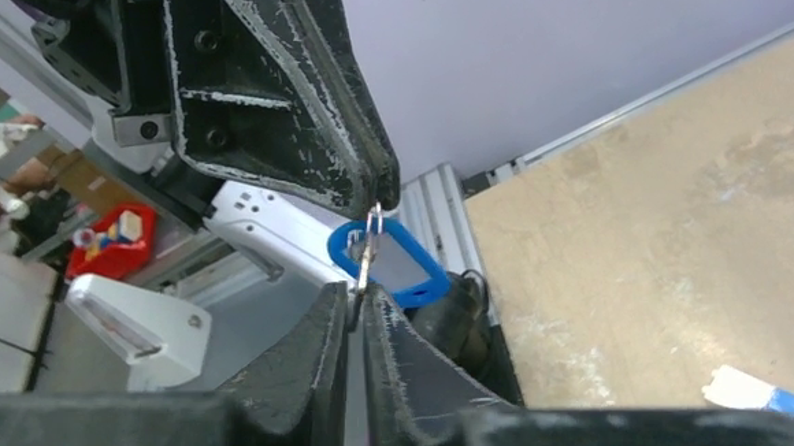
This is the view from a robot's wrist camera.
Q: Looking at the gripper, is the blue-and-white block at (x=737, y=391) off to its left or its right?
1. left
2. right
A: 2
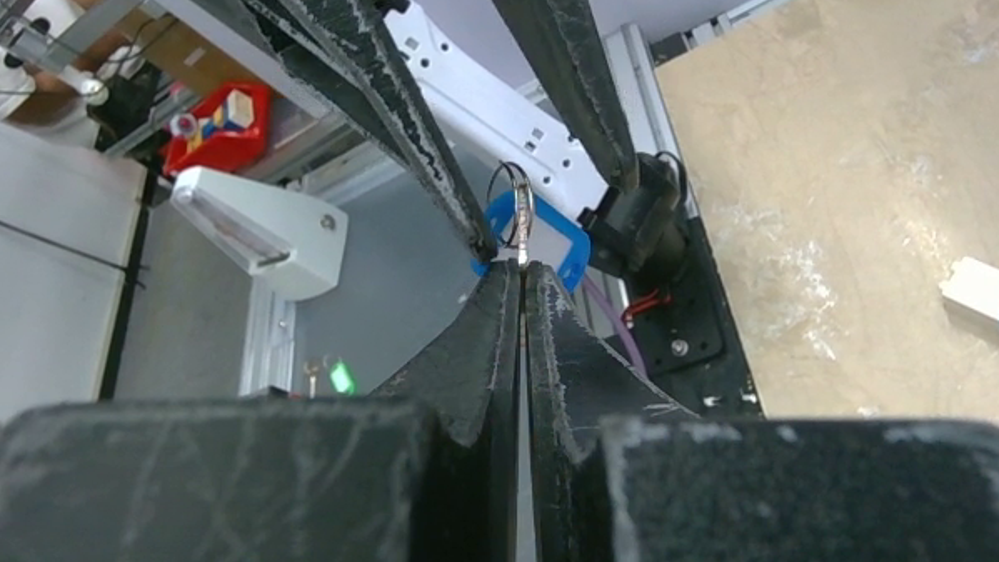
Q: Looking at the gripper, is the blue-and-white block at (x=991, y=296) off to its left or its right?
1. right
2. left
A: 1
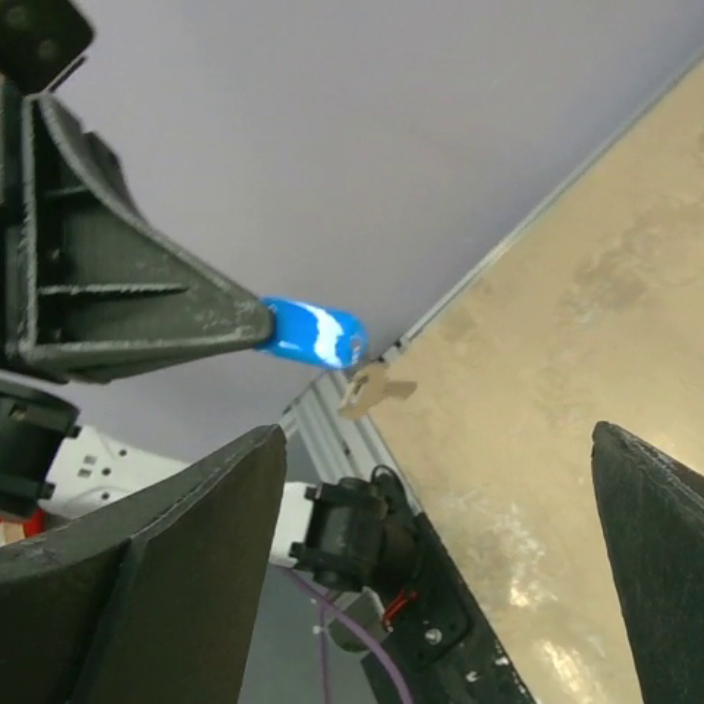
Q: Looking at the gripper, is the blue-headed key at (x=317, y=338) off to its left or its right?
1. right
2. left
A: 2
